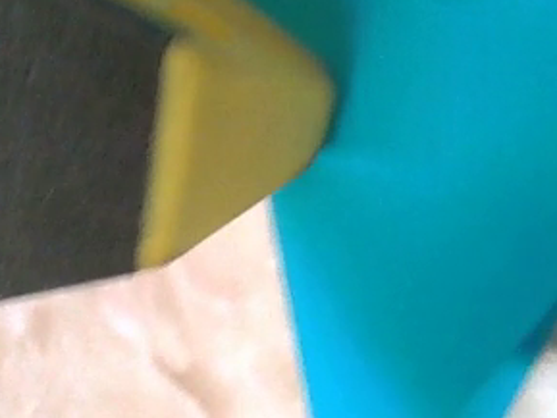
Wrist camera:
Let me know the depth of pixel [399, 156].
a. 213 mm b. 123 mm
b
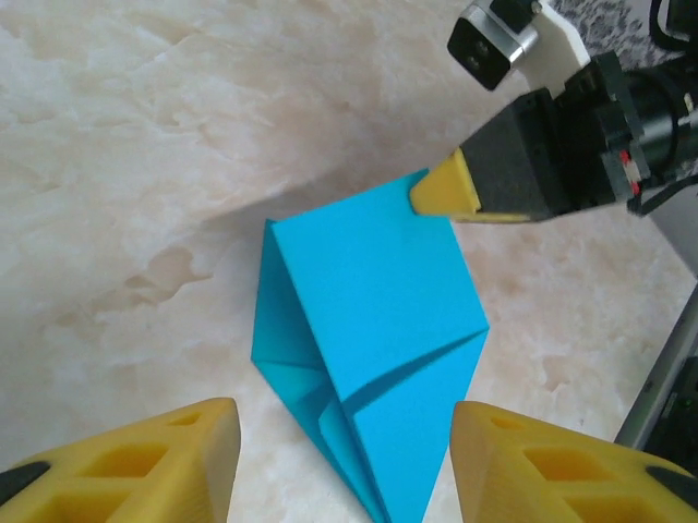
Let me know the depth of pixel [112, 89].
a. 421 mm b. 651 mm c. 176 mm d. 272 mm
d
